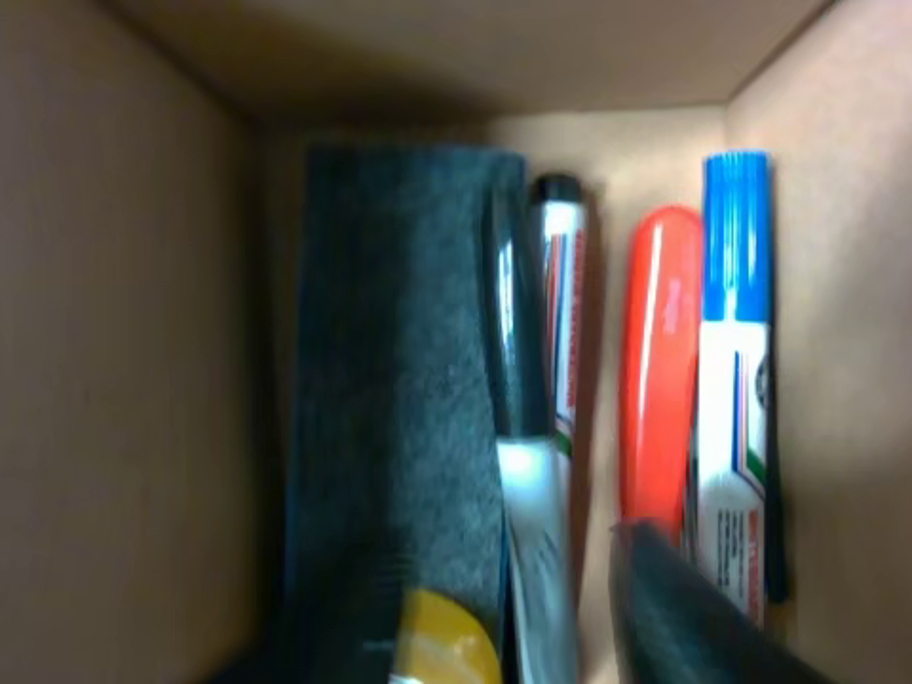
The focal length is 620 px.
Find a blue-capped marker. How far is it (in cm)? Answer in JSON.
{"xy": [732, 373], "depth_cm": 14.1}
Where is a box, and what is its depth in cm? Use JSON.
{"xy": [116, 116], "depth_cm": 10.3}
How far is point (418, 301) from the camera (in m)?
0.14
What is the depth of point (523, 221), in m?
0.14
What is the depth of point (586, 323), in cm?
16.7
